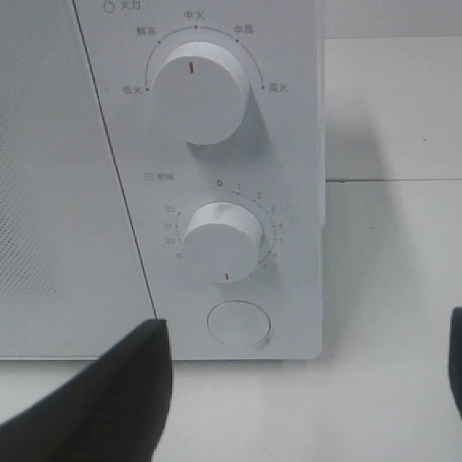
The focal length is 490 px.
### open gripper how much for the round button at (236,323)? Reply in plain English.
It measures about 3.6 centimetres.

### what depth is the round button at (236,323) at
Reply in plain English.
27.7 centimetres or so.

